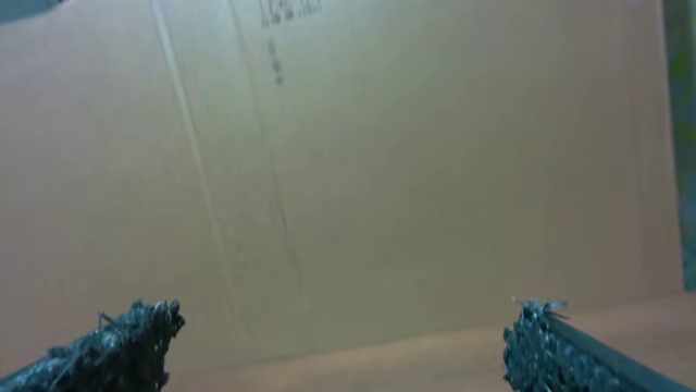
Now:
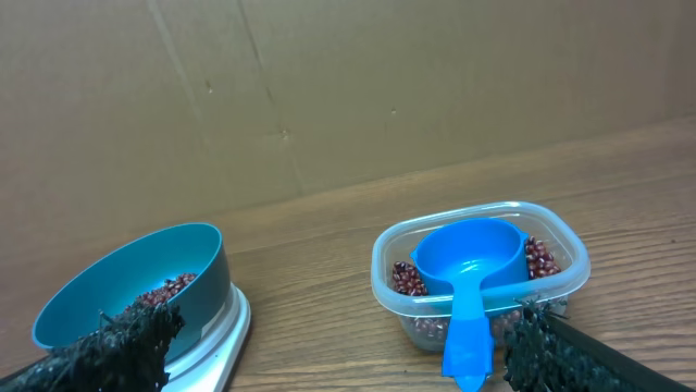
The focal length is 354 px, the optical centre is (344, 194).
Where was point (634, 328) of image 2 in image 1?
out of view
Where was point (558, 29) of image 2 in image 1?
[542, 216]
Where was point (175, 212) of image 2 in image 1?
[192, 363]
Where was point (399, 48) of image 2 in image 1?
[408, 226]
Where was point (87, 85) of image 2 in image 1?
[134, 244]
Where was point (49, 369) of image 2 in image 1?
on the gripper
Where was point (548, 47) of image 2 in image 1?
[536, 229]
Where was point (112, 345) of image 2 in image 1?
on the gripper
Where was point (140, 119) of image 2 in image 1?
[175, 275]
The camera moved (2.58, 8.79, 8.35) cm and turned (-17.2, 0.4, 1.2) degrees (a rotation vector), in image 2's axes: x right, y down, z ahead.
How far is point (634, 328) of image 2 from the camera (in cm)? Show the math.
In image 1: out of view, so can't triangulate
Depth by eye ≈ 26.4 cm
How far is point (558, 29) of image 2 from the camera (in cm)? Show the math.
In image 1: (542, 216)
Lens distortion: small
Without the rotation = (542, 216) rotated by (17.2, -0.4, -1.2) degrees = (544, 104)
Parallax in y = 104 - 29 = 75 px
Pixels from centre = 104 - 194 = -90 px
Depth = (focal length · move down - pixels from centre · move ahead) / parallax = (354 · 8.79 - (-90) · 8.35) / 75 = (3111.66 - (-751.5)) / 75 = 3863.16 / 75 = 51.5 cm
